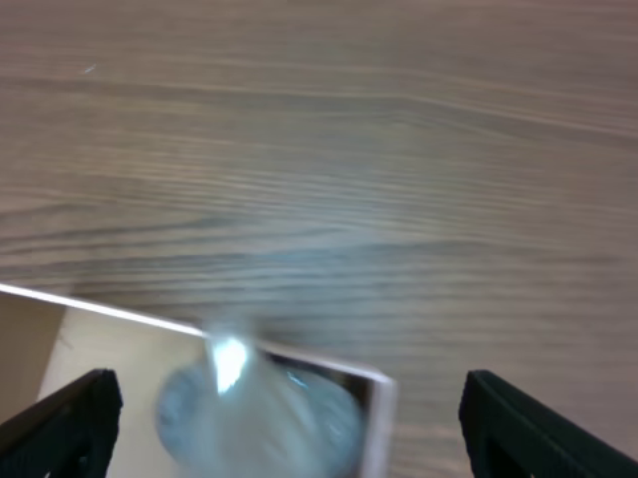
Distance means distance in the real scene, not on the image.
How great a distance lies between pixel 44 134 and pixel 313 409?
0.857 feet

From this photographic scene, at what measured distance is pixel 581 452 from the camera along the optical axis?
0.208ft

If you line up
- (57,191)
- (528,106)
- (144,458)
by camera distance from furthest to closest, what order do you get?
(528,106) → (57,191) → (144,458)

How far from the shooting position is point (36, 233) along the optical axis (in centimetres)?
26.9

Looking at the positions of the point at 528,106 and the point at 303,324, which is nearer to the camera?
the point at 303,324

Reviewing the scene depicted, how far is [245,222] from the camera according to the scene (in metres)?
0.284

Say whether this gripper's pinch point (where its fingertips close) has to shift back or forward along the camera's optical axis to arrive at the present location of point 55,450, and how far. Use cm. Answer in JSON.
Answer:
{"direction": "back", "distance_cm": 2.7}

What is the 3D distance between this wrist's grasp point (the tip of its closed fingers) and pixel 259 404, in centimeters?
7.5

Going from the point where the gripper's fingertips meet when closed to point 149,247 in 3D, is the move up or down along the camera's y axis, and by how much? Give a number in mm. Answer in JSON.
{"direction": "up", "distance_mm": 29}

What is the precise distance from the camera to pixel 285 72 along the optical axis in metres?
0.310

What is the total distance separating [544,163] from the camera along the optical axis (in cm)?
31.3

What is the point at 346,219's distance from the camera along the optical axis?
0.291m

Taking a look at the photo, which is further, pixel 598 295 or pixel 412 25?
pixel 412 25

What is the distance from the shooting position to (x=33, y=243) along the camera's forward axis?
26.7cm

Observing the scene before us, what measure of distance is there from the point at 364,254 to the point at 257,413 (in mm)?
148

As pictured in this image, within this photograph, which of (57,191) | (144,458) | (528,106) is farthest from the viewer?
(528,106)

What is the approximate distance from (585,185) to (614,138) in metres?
0.044

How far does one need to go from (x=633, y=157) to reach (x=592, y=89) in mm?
57

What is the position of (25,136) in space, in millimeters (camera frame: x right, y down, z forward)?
(-204, -72, 282)

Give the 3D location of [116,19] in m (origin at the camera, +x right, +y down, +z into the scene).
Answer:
(-0.151, -0.164, 0.307)

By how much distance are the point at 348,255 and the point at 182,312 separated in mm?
113

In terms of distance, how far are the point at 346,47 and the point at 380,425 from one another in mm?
261

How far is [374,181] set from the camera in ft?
0.979

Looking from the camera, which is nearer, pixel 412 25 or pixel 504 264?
pixel 504 264

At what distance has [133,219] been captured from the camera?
0.277 m

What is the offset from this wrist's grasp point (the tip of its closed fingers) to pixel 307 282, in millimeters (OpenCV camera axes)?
(0, -7, 185)

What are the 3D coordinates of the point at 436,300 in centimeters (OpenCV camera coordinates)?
(7.5, 4.0, 28.5)
